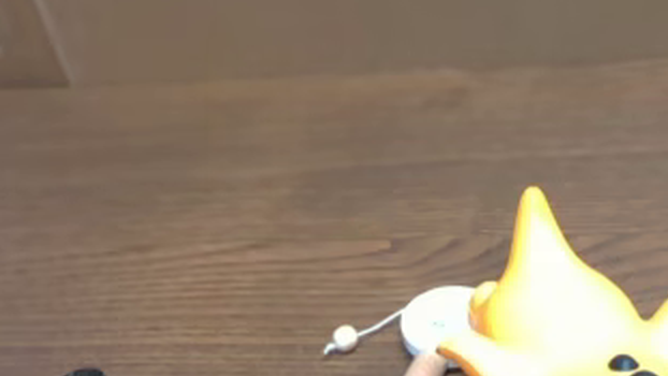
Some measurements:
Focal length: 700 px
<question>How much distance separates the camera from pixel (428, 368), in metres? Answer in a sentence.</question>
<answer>In this image, the depth of pixel (428, 368) is roughly 0.306 metres.</answer>
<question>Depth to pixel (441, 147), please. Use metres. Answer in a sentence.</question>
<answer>From the viewpoint of this photo, pixel (441, 147) is 0.494 metres away.</answer>
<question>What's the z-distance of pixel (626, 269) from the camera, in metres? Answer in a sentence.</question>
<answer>The range from the camera to pixel (626, 269) is 0.351 metres.</answer>
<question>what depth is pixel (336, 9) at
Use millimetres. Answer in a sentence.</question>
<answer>Relative to the camera, pixel (336, 9) sits at a depth of 604 millimetres.</answer>
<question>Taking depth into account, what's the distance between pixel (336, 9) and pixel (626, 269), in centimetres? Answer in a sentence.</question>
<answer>distance from pixel (336, 9) to pixel (626, 269) is roughly 35.5 centimetres</answer>
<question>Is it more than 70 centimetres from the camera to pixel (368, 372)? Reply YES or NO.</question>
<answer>NO</answer>
